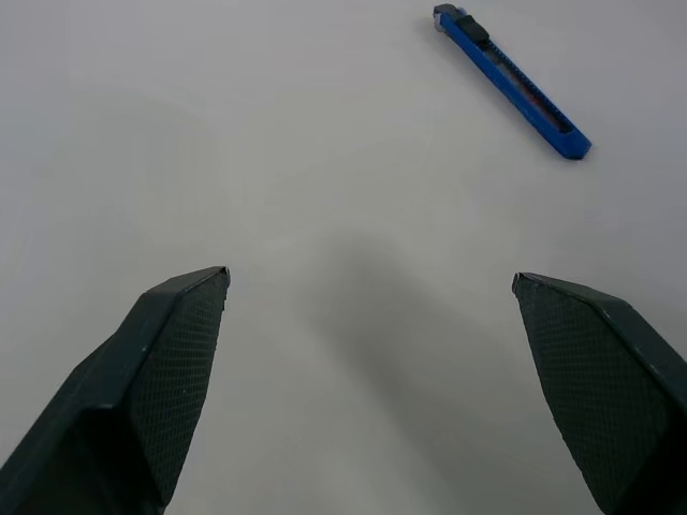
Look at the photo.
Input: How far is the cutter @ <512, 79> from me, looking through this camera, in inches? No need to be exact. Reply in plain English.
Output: The camera is 7 inches from the cutter @ <512, 79>.
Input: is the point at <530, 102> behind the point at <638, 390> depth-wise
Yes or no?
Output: Yes.
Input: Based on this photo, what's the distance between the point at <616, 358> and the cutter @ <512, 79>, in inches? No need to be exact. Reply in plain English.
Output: approx 6 inches
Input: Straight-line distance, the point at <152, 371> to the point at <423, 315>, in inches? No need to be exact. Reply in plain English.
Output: Around 3 inches.
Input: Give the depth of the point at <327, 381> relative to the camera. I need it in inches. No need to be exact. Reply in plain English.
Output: Close to 5 inches.
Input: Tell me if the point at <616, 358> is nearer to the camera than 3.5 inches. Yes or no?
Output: Yes.
